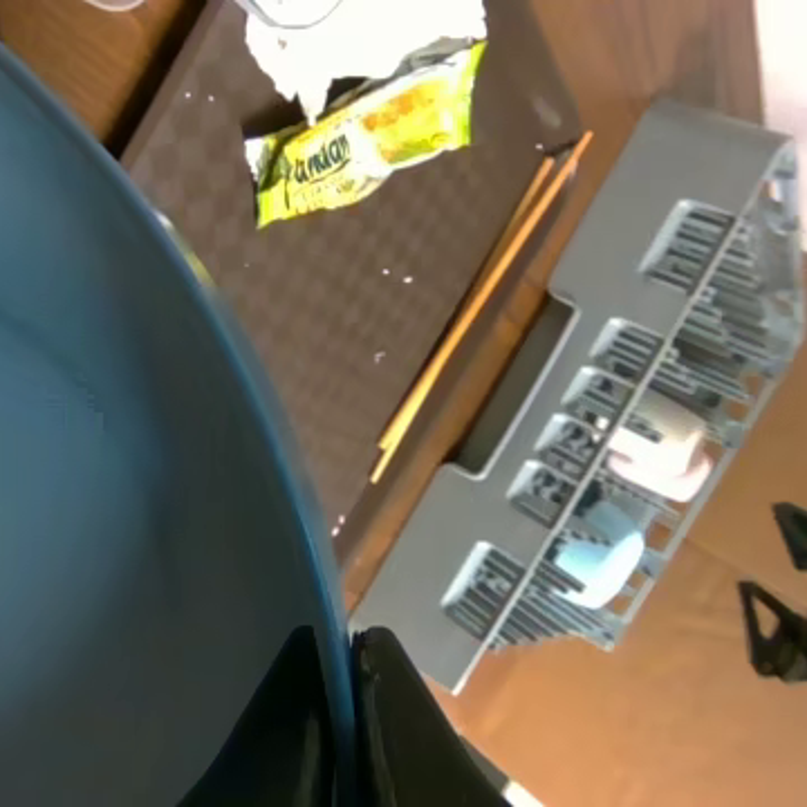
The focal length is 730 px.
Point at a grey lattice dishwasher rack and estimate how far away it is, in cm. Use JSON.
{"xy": [673, 317], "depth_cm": 50.3}
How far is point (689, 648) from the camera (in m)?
0.92
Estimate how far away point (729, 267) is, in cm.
61.9
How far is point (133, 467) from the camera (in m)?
0.12
